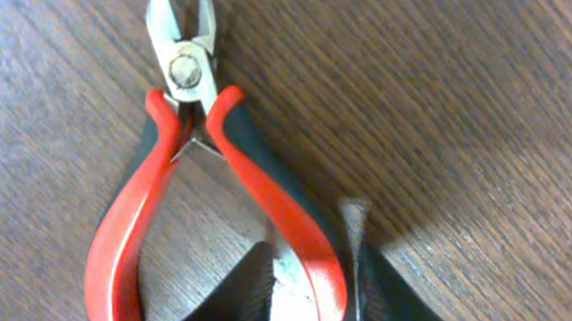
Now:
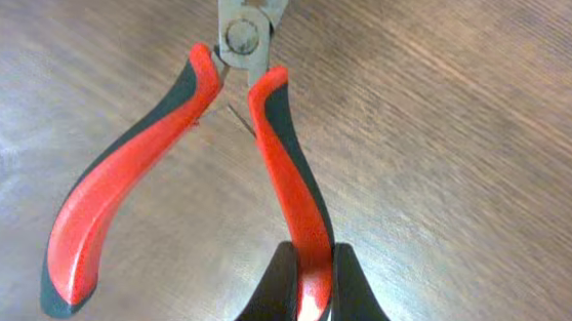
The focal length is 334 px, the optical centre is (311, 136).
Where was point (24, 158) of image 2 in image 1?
[14, 174]
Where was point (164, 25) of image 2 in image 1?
[302, 26]
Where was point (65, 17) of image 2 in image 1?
out of view
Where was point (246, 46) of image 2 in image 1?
moved
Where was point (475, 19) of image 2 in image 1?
out of view
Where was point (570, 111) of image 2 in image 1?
out of view
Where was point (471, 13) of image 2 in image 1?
out of view
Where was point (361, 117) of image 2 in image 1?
[561, 245]
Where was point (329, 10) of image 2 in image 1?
out of view
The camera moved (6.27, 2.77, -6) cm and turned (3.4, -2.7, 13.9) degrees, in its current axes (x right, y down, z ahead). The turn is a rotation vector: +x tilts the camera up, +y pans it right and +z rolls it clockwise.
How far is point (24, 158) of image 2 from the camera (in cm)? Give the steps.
In image 1: (14, 174)
Lens distortion: small
With the camera's turn undone = (14, 174) rotated by (-3.4, 2.7, -13.9) degrees = (56, 259)
Shift in y = 259 - 158 = 101 px
Pixels from centre = 259 - 136 = 123 px
Depth = (focal length * move down - pixels from centre * move ahead) / shift = (334 * 2.77 - 123 * (-6)) / 101 = (925.18 - (-738)) / 101 = 1663.18 / 101 = 16.5 cm
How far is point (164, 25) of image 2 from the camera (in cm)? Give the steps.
In image 1: (302, 26)
Lens distortion: small
With the camera's turn undone = (302, 26) rotated by (-3.4, 2.7, -13.9) degrees = (294, 51)
Shift in x = 294 - 164 = 130 px
Pixels from centre = 294 - 311 = -17 px
Depth = (focal length * move right - pixels from centre * move ahead) / shift = (334 * 6.27 - (-17) * (-6)) / 130 = (2094.18 - 102) / 130 = 1992.18 / 130 = 15.3 cm
